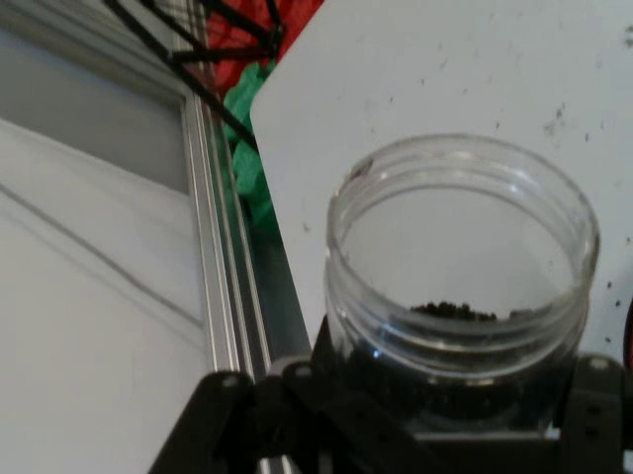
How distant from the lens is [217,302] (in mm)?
748

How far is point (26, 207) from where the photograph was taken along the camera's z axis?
0.730 metres

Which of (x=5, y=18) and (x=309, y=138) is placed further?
(x=5, y=18)

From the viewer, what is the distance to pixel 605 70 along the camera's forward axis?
0.412m

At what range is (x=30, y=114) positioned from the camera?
83.9cm

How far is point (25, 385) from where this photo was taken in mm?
591

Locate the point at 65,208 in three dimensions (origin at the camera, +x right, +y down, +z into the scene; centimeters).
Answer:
(-32.2, -3.6, 77.3)

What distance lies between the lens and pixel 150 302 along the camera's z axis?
761mm

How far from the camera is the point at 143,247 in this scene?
82.0 cm

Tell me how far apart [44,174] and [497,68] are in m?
0.585

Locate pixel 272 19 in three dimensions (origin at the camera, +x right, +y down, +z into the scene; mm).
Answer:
(-69, -338, 933)

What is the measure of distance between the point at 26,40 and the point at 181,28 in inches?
9.63

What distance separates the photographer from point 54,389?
0.608 meters

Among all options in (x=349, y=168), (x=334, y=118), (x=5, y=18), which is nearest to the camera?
(x=349, y=168)

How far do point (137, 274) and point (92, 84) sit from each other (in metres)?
0.388

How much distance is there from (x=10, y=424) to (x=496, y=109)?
513 millimetres

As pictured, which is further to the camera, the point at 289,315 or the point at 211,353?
the point at 289,315

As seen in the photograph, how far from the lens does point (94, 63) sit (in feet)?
3.316

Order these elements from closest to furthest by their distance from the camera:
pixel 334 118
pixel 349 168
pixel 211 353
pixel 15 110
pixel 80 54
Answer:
1. pixel 349 168
2. pixel 334 118
3. pixel 211 353
4. pixel 15 110
5. pixel 80 54

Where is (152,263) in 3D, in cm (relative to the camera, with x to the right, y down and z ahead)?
(-22.1, 3.6, 80.9)

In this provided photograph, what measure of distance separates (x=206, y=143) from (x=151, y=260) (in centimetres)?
24.7

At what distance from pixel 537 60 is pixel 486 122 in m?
0.058

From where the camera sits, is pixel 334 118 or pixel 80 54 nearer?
pixel 334 118
